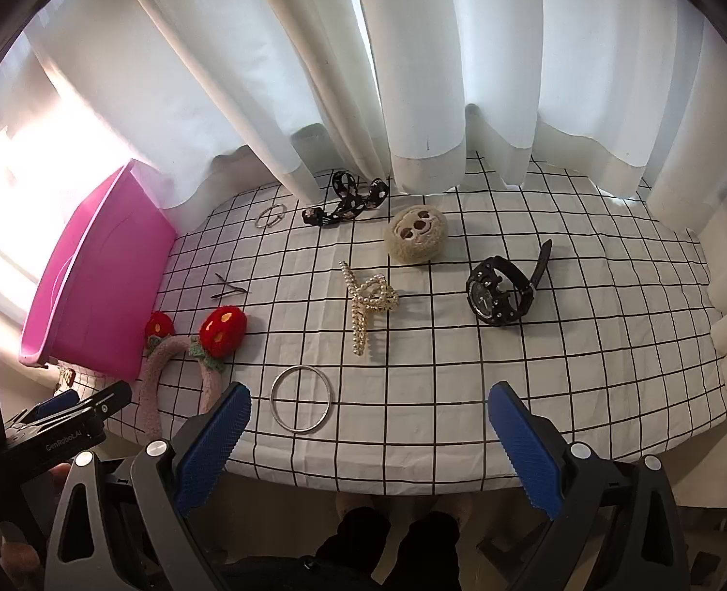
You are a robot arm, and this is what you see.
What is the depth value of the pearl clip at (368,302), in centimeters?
29.9 centimeters

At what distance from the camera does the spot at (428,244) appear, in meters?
0.308 meters

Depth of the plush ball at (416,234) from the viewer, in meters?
0.311 meters

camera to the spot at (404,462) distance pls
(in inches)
9.6 inches

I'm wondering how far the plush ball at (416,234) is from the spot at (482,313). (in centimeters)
10.8 centimeters

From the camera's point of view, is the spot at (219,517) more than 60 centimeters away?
Yes

